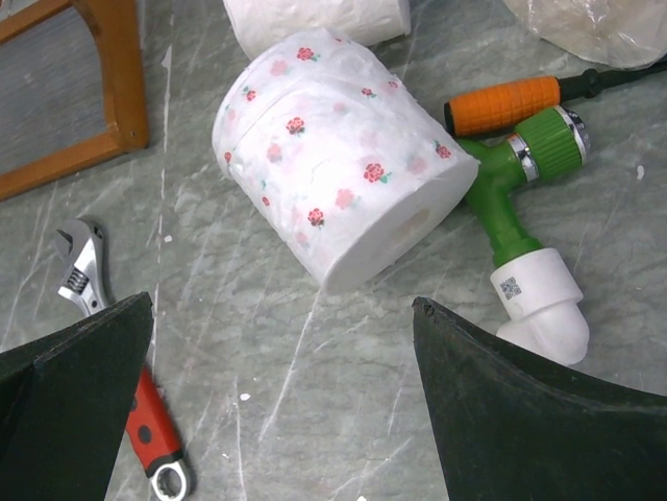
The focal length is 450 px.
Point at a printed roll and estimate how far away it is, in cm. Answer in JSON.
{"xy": [279, 20], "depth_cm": 27.7}
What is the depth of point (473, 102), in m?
0.274
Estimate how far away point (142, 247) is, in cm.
38.7
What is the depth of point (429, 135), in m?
0.222
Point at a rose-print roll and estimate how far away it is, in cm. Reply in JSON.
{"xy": [353, 172], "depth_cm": 21.5}
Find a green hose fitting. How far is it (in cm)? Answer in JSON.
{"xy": [540, 153], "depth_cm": 25.0}
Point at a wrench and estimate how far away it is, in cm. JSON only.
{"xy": [150, 432], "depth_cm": 34.3}
